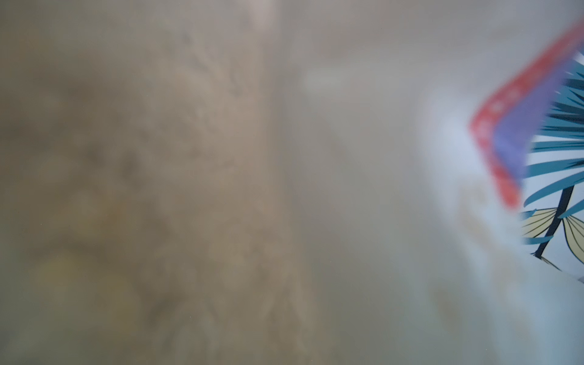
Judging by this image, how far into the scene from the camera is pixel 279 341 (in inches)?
2.67

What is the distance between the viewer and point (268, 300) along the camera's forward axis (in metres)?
0.097

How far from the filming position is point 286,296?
10.6 cm

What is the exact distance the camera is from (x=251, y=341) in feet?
0.272

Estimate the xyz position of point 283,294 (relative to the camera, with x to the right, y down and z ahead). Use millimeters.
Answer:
(-2, 55, 105)

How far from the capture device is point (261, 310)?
92mm

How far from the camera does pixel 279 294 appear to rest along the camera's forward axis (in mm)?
103

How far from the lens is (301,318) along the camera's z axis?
2.88 inches

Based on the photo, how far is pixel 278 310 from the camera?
0.099 meters

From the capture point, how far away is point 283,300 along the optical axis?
0.341 feet
